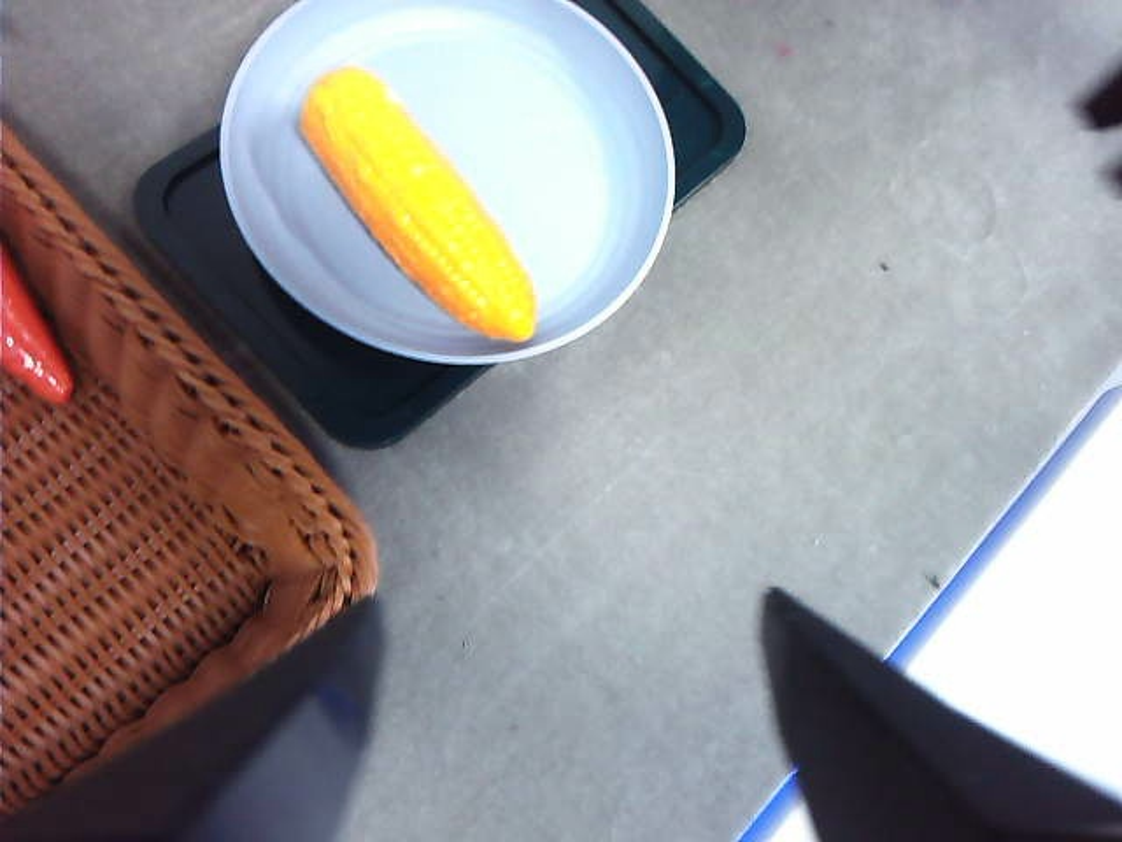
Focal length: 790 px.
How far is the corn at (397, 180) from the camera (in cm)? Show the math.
Physical size ≈ 14.9 cm
Endpoints: (319, 81), (522, 339)
Size in the image = √((522 − 319)² + (339 − 81)²) = 328 px
Distance from the camera = focal length × physical size / size in the image = 790 × 14.9 / 328 = 35.9 cm
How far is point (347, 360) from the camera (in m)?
0.36
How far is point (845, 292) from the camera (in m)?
0.42
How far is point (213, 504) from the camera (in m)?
0.32
